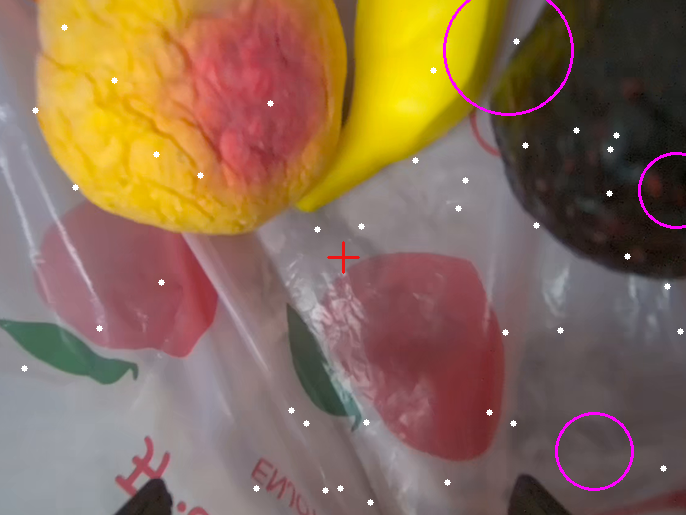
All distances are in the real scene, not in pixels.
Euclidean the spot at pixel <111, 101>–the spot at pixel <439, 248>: 8.2 cm
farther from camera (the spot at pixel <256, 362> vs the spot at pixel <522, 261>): the spot at pixel <256, 362>
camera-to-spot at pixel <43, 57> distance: 7.9 cm
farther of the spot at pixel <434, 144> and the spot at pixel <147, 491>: the spot at pixel <434, 144>
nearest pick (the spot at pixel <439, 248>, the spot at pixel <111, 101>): the spot at pixel <111, 101>
